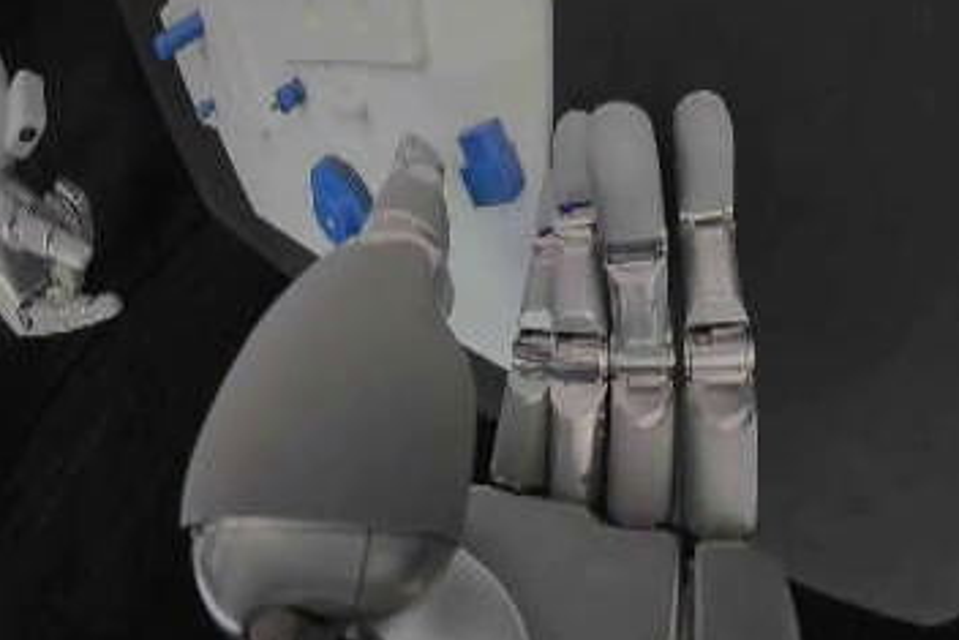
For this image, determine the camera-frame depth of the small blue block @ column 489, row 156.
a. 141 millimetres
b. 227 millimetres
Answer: a
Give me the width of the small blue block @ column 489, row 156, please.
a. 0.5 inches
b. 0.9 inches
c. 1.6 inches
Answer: b
